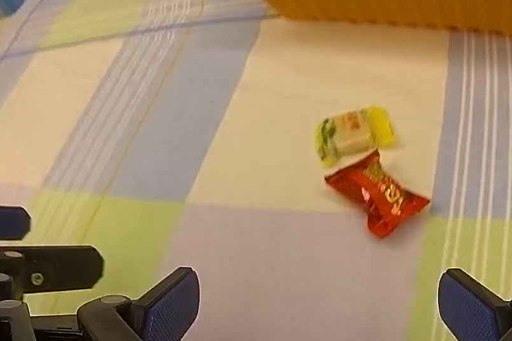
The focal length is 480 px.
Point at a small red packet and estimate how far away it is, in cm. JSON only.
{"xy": [364, 183], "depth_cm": 24.2}
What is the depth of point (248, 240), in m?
0.261
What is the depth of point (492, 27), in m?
0.293
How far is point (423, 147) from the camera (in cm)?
26.8
